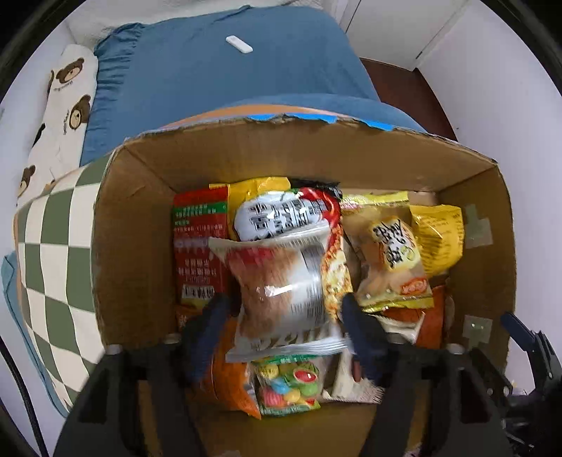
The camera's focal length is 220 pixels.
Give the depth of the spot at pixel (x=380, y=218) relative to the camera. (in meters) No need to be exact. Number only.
0.17
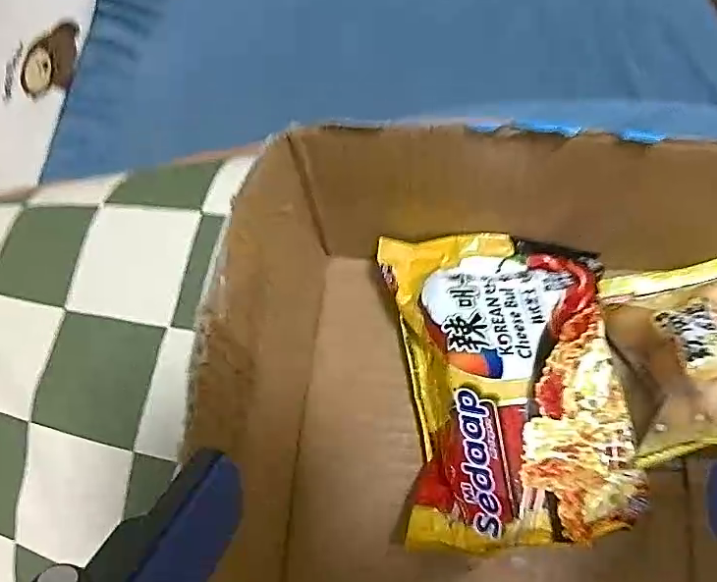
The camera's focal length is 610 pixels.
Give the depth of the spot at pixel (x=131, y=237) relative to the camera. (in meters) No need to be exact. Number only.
0.36
